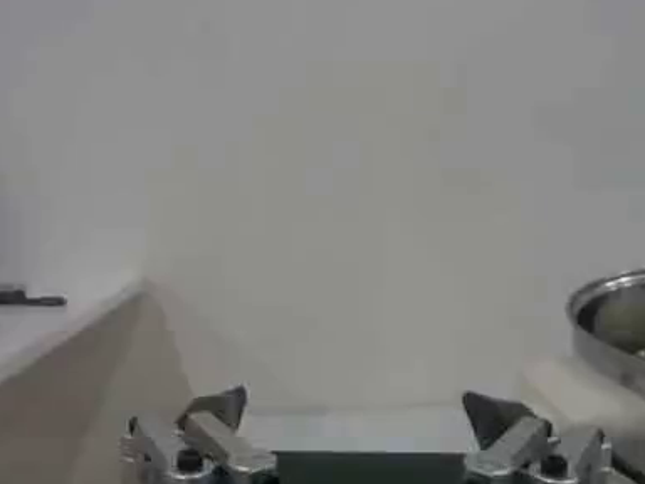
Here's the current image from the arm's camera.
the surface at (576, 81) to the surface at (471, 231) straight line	20.9 centimetres
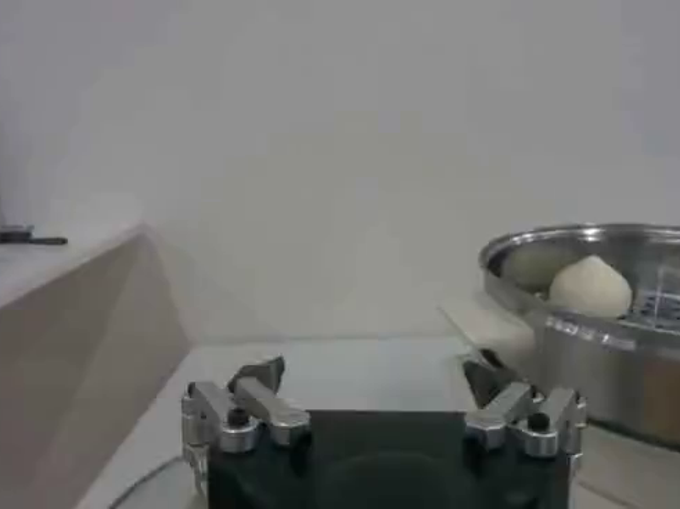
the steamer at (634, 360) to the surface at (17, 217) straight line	84.1 centimetres
